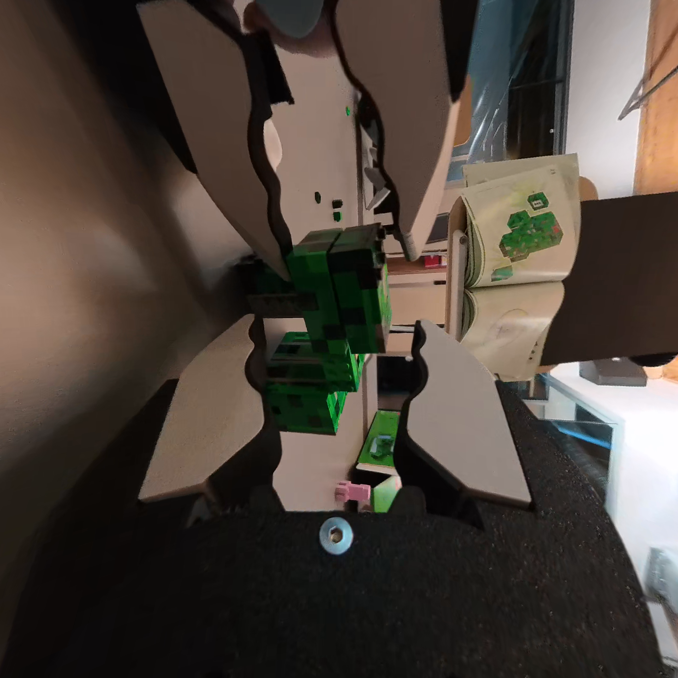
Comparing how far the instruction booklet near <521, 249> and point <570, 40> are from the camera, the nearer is the instruction booklet near <521, 249>.
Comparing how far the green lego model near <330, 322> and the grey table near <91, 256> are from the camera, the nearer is the grey table.
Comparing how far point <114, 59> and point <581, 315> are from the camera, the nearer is point <114, 59>.
